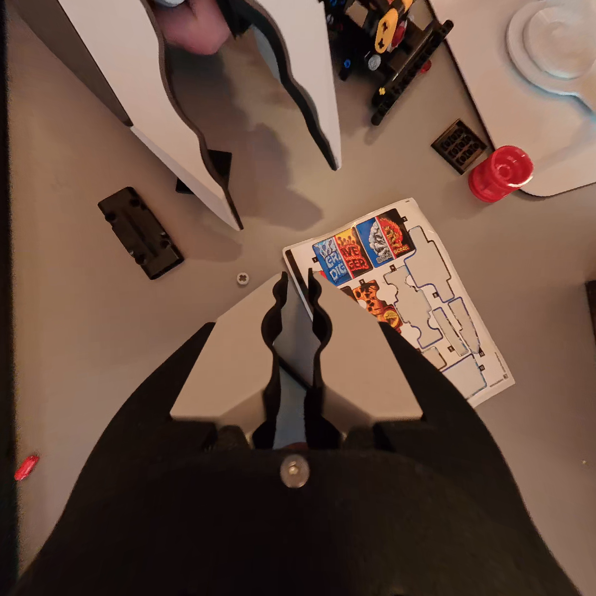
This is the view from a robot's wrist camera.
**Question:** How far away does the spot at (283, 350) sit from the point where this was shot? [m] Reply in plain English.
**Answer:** About 0.158 metres.

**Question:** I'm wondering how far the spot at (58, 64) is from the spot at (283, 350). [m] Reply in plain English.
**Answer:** Just about 0.244 metres.

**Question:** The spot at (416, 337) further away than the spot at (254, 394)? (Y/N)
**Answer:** Y

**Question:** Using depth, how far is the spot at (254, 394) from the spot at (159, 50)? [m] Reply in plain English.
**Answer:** Looks like 0.130 metres.

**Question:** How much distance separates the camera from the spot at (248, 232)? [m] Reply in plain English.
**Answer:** 0.166 metres, roughly.

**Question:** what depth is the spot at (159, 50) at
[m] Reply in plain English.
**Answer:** I'd say 0.095 metres.

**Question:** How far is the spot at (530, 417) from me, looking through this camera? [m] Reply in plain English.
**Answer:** Approximately 0.166 metres.

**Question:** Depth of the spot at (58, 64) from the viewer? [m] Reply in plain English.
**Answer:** Roughly 0.168 metres.

